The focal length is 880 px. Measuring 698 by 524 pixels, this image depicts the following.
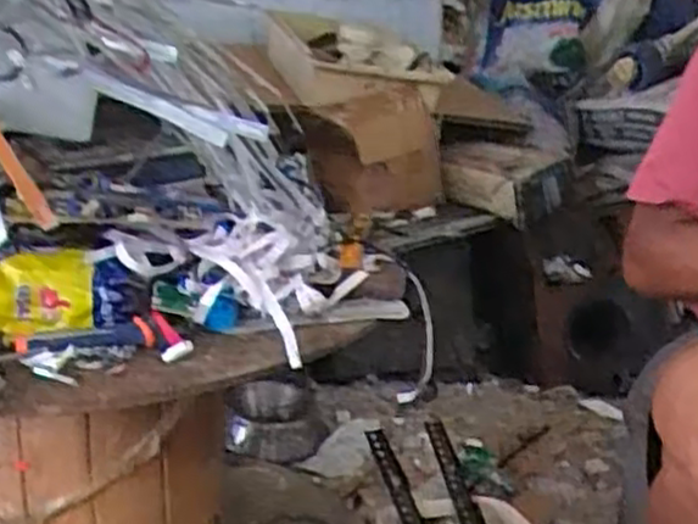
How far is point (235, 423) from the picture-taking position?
1.56 meters

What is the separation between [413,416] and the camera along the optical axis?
5.548 feet

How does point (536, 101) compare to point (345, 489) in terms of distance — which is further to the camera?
point (536, 101)

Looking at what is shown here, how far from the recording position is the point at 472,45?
7.101 ft

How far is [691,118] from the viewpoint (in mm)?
1020

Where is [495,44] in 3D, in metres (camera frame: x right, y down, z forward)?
(0.370, -0.551, 2.229)

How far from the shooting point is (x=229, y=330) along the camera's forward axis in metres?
0.89

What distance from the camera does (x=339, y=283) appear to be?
0.95m

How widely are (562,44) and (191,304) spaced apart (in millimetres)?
1604

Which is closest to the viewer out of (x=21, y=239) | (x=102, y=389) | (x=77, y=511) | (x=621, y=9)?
(x=102, y=389)

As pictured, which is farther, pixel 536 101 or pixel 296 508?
pixel 536 101

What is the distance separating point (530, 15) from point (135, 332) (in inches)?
67.28

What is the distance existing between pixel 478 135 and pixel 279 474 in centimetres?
83.0

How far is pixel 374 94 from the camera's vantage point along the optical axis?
1648 millimetres

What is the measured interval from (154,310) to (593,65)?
1592 millimetres

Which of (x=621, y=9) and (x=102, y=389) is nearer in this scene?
(x=102, y=389)

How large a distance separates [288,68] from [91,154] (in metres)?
0.39

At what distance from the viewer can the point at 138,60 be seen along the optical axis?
1072 mm

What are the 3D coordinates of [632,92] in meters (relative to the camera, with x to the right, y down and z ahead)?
(0.665, -0.398, 2.053)

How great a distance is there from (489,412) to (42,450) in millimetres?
918

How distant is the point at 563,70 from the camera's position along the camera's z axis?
2132mm

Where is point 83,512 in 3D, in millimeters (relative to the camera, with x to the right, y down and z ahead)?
(-305, 288, 1028)

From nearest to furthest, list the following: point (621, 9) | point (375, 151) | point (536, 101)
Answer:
1. point (375, 151)
2. point (536, 101)
3. point (621, 9)
